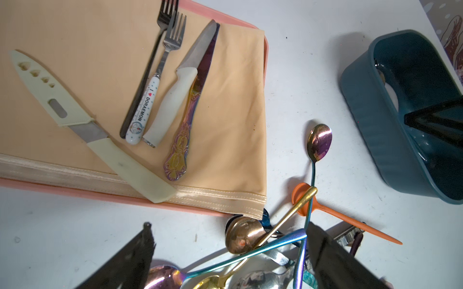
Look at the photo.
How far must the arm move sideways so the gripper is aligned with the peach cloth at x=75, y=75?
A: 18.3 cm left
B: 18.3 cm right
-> A: 18.3 cm left
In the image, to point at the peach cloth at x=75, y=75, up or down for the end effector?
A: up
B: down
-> A: up
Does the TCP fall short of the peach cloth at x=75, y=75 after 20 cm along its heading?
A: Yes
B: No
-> B: No
